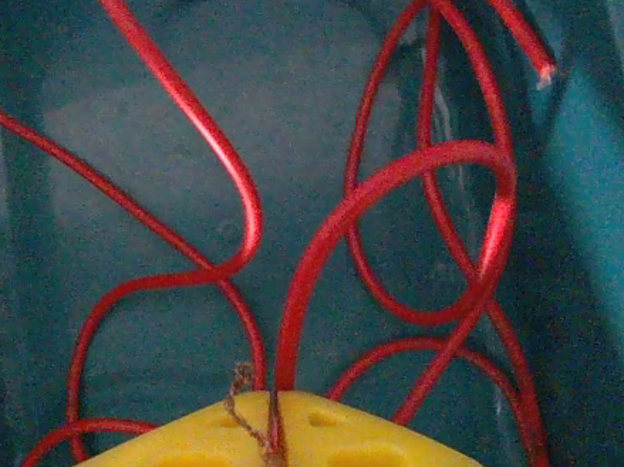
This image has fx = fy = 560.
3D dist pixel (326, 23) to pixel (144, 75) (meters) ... 0.054
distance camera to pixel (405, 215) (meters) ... 0.156
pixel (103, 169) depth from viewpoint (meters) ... 0.154
